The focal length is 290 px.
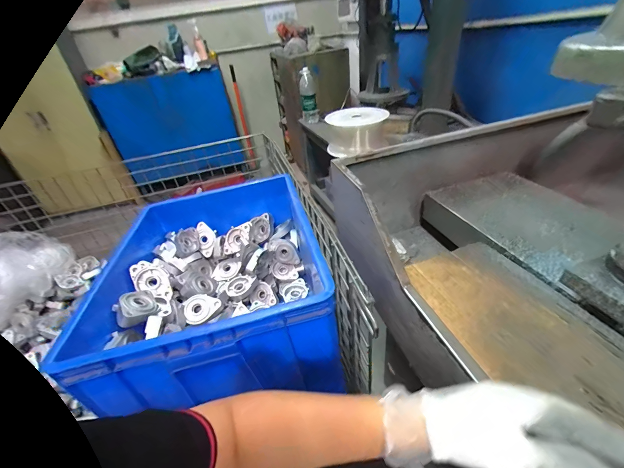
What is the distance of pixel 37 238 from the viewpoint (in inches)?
41.71

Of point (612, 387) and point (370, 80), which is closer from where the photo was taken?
point (612, 387)

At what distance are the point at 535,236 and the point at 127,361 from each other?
0.72 meters

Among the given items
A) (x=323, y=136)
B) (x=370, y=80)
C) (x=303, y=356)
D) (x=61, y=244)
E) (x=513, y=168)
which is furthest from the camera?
(x=370, y=80)

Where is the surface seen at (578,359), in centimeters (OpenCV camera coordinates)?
(31.8, 15.0, 34.9)

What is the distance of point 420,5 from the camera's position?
1.57m

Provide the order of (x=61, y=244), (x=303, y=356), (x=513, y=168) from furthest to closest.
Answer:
(x=61, y=244) → (x=513, y=168) → (x=303, y=356)

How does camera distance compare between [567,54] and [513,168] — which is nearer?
[567,54]

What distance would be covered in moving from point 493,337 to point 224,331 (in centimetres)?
37.0

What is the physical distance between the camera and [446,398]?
260 millimetres

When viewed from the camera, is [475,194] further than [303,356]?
Yes

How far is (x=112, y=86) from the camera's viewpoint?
7.438 feet

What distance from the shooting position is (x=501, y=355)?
373mm

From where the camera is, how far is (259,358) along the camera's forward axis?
475mm

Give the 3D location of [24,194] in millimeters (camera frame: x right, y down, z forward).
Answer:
(-1004, -139, 1021)

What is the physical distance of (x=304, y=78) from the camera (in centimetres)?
196.1

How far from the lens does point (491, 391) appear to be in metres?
0.25

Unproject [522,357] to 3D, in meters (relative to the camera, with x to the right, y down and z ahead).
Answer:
(0.264, 0.154, 0.366)

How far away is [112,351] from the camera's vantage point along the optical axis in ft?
1.28

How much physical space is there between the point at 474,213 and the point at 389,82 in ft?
5.01

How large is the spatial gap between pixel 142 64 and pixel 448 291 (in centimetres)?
277.0

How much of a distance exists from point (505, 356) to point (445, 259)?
0.20 m

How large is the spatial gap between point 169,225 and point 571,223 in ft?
3.24
